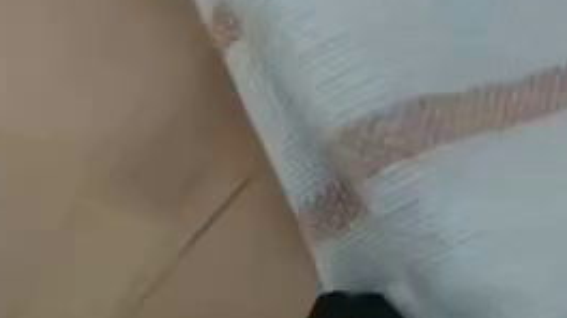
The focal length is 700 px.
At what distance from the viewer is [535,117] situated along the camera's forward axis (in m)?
0.100

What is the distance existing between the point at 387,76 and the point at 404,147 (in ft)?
0.034

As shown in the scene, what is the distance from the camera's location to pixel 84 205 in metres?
0.100

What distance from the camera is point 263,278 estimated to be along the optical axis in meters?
0.098

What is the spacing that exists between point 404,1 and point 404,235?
0.111ft

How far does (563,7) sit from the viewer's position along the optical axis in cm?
10.4

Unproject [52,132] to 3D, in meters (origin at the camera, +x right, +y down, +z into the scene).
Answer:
(-0.034, -0.004, 0.104)

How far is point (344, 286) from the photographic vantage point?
0.319 feet

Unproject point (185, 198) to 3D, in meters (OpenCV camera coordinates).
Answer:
(-0.014, 0.006, 0.101)

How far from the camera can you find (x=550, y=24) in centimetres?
10.4

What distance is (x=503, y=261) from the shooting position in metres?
0.094

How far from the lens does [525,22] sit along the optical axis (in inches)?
4.06

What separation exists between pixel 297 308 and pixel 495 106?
4.0 cm

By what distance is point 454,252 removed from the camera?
9.4cm

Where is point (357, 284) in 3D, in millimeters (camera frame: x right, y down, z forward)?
(10, 18, 97)

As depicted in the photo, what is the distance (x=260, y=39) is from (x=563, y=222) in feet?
0.163

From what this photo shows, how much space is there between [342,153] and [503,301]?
30mm
